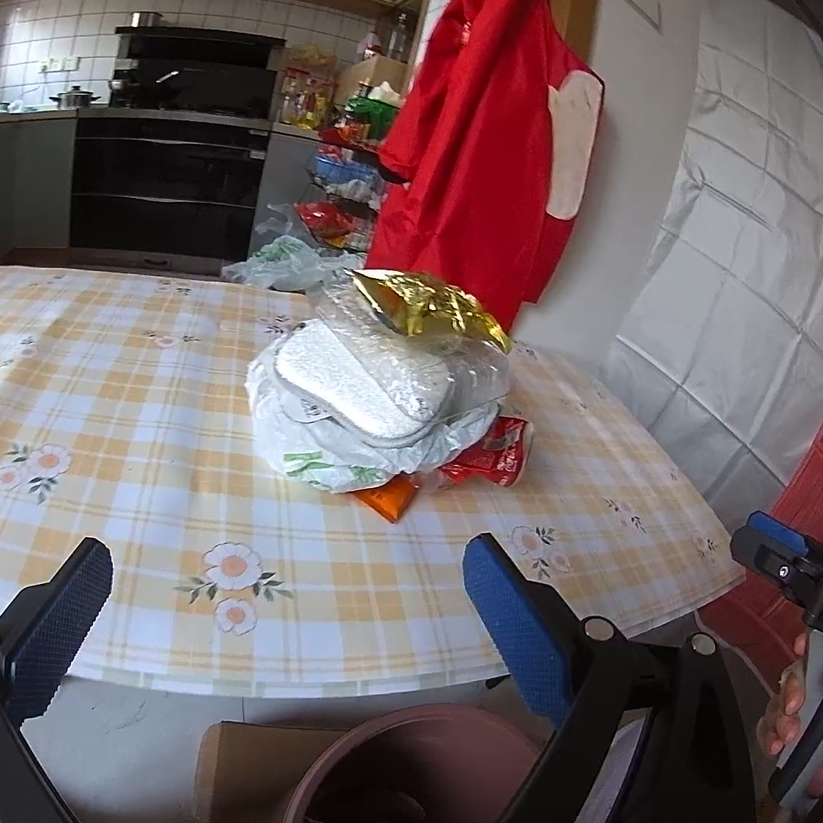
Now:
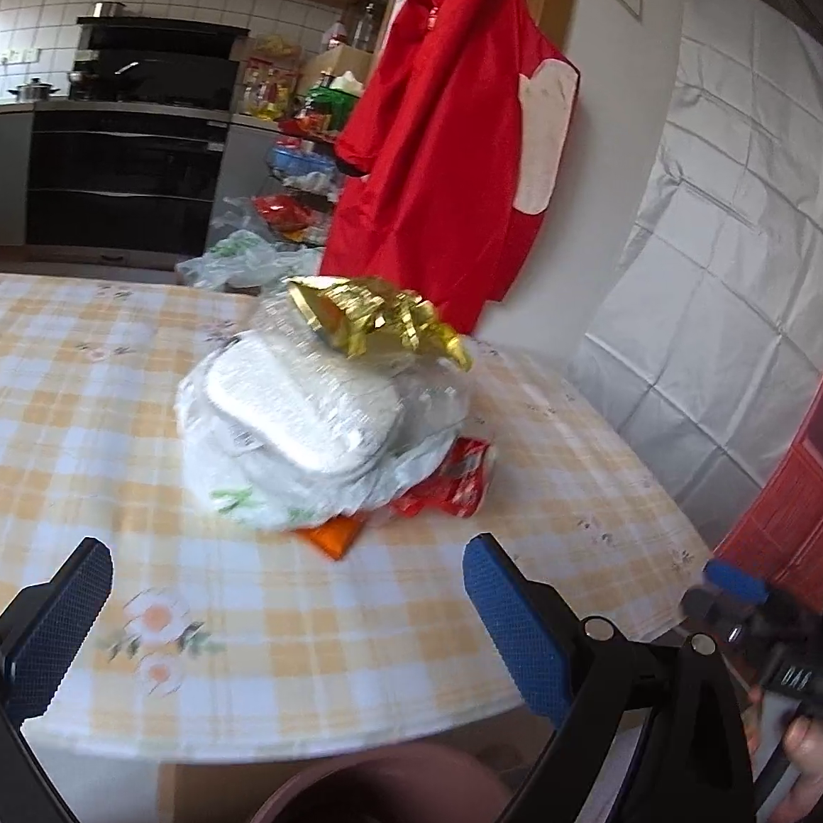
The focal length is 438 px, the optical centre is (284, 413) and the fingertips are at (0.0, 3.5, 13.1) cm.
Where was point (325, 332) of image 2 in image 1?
[386, 316]
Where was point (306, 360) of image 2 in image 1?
[368, 340]
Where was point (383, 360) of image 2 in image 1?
[435, 341]
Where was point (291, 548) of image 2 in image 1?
[352, 510]
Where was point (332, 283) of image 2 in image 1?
[389, 275]
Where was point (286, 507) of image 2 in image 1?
[353, 467]
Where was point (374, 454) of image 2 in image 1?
[430, 420]
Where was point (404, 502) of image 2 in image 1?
[454, 468]
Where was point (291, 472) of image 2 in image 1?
[357, 436]
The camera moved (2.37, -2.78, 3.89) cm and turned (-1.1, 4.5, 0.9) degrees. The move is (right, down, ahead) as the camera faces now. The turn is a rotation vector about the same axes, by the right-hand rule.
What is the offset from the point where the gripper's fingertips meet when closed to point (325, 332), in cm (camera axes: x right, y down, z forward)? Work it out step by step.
In image 1: (386, 316)
Lens distortion: too large to triangulate
Estimated depth ≈ 28.2 cm
Right of the camera = (x - centre x) × depth / focal length = (325 - 284) × 28.2 / 438 = 2.6 cm
Down from the camera = (y - centre y) × depth / focal length = (332 - 413) × 28.2 / 438 = -5.2 cm
Offset = (right, down, depth) - fingertips = (2.6, -5.2, 28.2) - (0.0, 3.5, 13.1) = (2.6, -8.7, 15.1) cm
Between the fingers? no
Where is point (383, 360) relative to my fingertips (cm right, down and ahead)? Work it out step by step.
In image 1: (435, 341)
Lens distortion: too large to triangulate
Estimated depth ≈ 28.6 cm
Right of the camera = (x - centre x) × depth / focal length = (383 - 284) × 28.6 / 438 = 6.5 cm
Down from the camera = (y - centre y) × depth / focal length = (360 - 413) × 28.6 / 438 = -3.5 cm
Offset = (right, down, depth) - fingertips = (6.5, -3.5, 28.6) - (0.0, 3.5, 13.1) = (6.5, -7.0, 15.5) cm
Between the fingers? no
